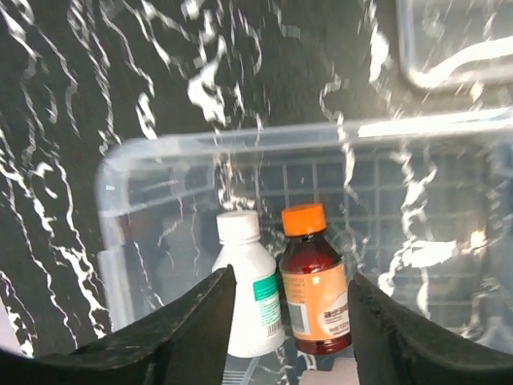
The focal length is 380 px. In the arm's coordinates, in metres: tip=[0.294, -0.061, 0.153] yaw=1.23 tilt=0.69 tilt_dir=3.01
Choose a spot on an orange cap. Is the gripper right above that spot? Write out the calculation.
Orange cap: pixel (302, 220)
Spot straight below the gripper: (320, 227)
Gap right in the picture ≈ -0.011 m
Gap up in the picture ≈ 0.006 m
Picture right, in the arm's axes = (cos(yaw), sin(yaw)) = (cos(1.23), sin(1.23)) = (0.334, 0.942)
Picture up, in the arm's axes = (-sin(yaw), cos(yaw)) = (-0.942, 0.334)
Move = gap right × picture right + gap up × picture up = -0.011 × (0.334, 0.942) + 0.006 × (-0.942, 0.334) = (-0.009, -0.008) m
Goal = tip + move = (0.294, -0.061) + (-0.009, -0.008) = (0.285, -0.069) m
Distance to move = √((-0.009)² + (-0.008)²) = 0.012 m
Lined up (within 0.02 m)? 0.012 < 0.02, so yes
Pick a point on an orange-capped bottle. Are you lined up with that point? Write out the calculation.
Orange-capped bottle: pixel (311, 263)
Spot straight below the gripper: (320, 227)
Gap right in the picture ≈ -0.004 m
Gap up in the picture ≈ -0.023 m
Picture right, in the arm's axes = (cos(yaw), sin(yaw)) = (cos(1.23), sin(1.23)) = (0.334, 0.942)
Picture up, in the arm's axes = (-sin(yaw), cos(yaw)) = (-0.942, 0.334)
Move = gap right × picture right + gap up × picture up = -0.004 × (0.334, 0.942) + (-0.023) × (-0.942, 0.334) = (0.020, -0.011) m
Goal = tip + move = (0.294, -0.061) + (0.020, -0.011) = (0.314, -0.072) m
Distance to move = √(0.020² + (-0.011)²) = 0.023 m
Lined up (within 0.02 m)? 0.023 ≥ 0.02, so no
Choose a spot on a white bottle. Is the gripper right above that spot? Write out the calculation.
White bottle: pixel (256, 333)
Spot straight below the gripper: (320, 227)
Gap right in the picture ≈ -0.042 m
Gap up in the picture ≈ -0.074 m
Picture right, in the arm's axes = (cos(yaw), sin(yaw)) = (cos(1.23), sin(1.23)) = (0.334, 0.942)
Picture up, in the arm's axes = (-sin(yaw), cos(yaw)) = (-0.942, 0.334)
Move = gap right × picture right + gap up × picture up = -0.042 × (0.334, 0.942) + (-0.074) × (-0.942, 0.334) = (0.056, -0.064) m
Goal = tip + move = (0.294, -0.061) + (0.056, -0.064) = (0.350, -0.125) m
Distance to move = √(0.056² + (-0.064)²) = 0.085 m
Lined up (within 0.02 m)? 0.085 ≥ 0.02, so no
